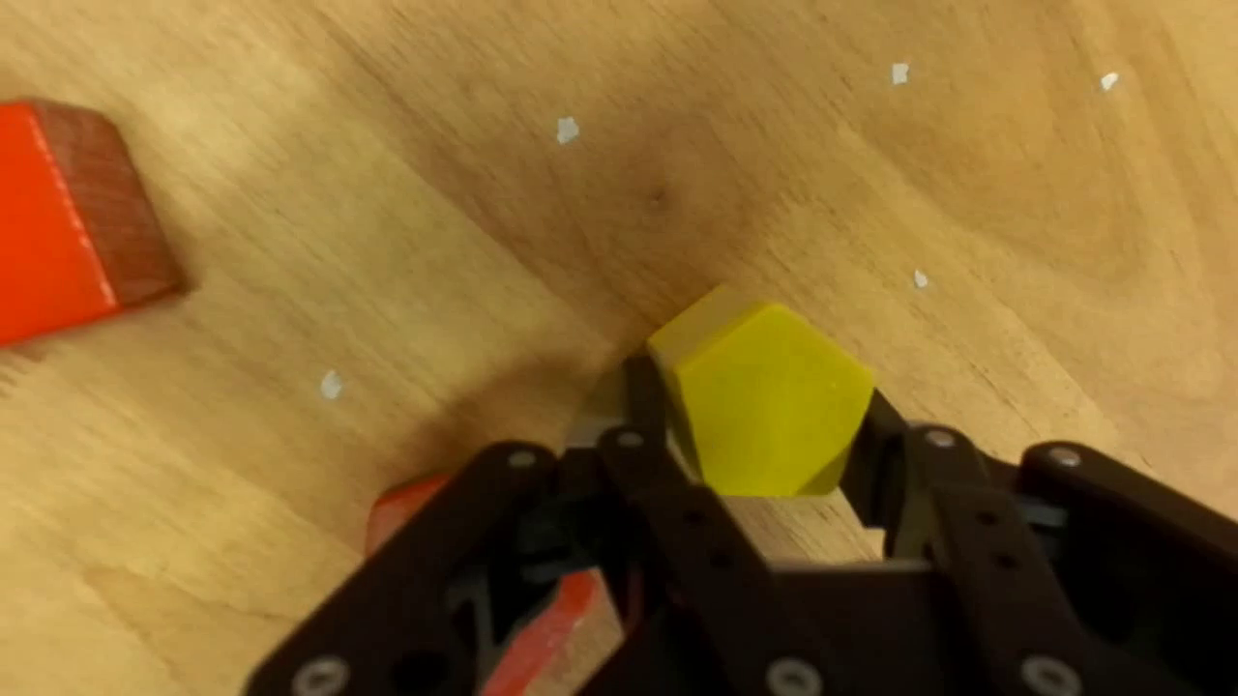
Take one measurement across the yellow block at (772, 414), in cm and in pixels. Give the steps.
True span ≈ 5.0 cm
Opposite edges: (661, 328), (843, 470)
Apparent span = √((843 − 661)² + (470 − 328)²) = 231 px
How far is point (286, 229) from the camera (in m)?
0.15
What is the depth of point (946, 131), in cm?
17.9
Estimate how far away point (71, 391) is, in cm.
15.4
